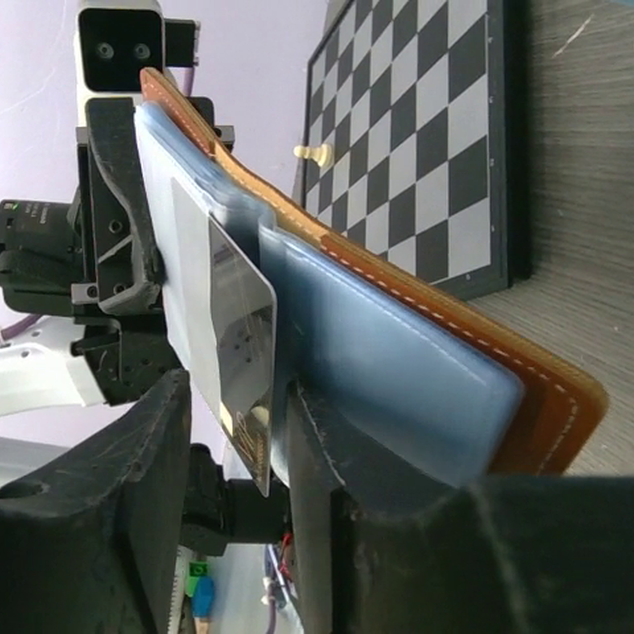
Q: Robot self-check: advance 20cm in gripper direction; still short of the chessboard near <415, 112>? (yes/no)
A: yes
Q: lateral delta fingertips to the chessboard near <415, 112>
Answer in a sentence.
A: The left/right displacement of the chessboard near <415, 112> relative to the tool tip is 112mm to the right.
